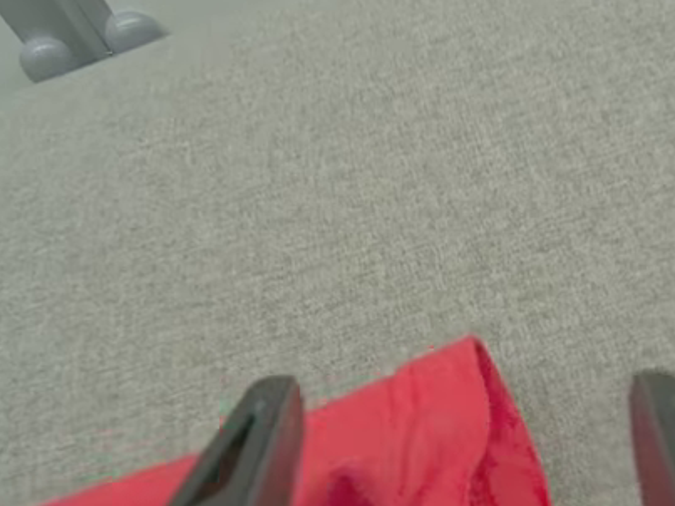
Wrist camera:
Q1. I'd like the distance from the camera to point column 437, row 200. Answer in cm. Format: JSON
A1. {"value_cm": 22.1}

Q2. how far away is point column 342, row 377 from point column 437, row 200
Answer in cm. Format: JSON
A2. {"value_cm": 5.8}

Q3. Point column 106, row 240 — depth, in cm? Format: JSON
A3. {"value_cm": 25.5}

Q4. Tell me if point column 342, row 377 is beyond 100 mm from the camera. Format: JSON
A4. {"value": true}

